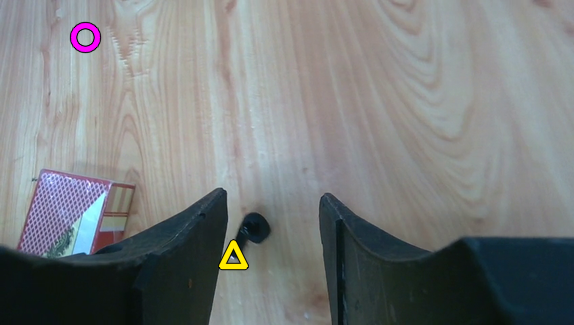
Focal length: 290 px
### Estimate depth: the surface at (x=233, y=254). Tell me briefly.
Looks like 7 inches.

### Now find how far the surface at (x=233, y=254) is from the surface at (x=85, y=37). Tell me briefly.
~9 inches

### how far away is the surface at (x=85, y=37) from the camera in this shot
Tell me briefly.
10 inches.

